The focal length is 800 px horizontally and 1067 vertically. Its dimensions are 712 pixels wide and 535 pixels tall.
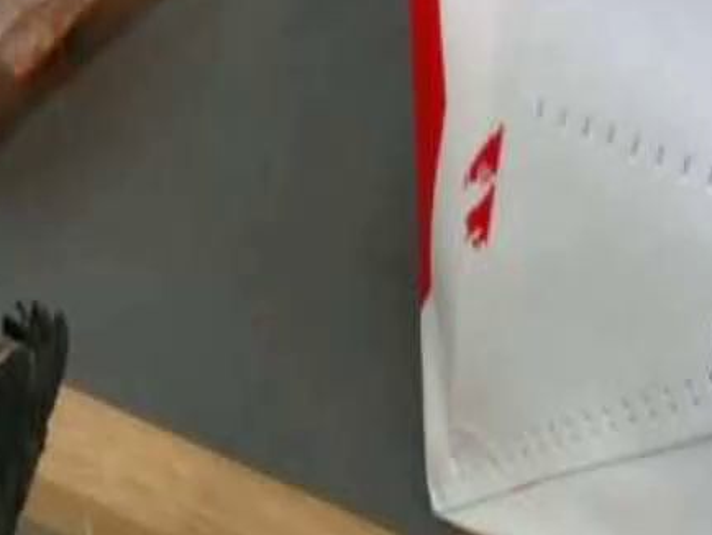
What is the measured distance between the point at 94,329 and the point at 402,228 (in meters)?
0.115

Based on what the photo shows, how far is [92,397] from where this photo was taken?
0.249 metres

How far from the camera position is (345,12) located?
0.403 meters

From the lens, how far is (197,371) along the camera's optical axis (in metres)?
0.256

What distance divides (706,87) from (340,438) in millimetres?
130

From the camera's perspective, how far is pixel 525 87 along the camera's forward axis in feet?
0.556

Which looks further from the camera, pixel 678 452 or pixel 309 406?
pixel 309 406

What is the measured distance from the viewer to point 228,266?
28.8cm

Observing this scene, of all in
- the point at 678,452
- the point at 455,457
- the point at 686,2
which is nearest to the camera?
the point at 686,2

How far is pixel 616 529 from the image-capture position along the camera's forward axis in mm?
195

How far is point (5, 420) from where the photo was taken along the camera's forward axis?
0.104m

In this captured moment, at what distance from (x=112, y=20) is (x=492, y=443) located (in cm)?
27.3

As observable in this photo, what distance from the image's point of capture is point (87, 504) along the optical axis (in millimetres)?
229

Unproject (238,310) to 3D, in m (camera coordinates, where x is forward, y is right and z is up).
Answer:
(0.274, -0.041, -0.012)

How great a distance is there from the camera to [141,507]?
22.6cm

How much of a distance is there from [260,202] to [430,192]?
11.0cm

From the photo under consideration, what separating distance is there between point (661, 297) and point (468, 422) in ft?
0.190

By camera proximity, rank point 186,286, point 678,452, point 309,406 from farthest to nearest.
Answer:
point 186,286 → point 309,406 → point 678,452

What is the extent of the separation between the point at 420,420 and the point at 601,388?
0.073 metres

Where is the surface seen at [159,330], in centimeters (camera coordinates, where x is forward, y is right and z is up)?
(26.7, -6.6, -1.6)

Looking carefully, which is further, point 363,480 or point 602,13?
point 363,480

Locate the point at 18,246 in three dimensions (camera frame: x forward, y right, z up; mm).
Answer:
(293, -125, 5)

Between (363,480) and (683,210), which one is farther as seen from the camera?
(363,480)
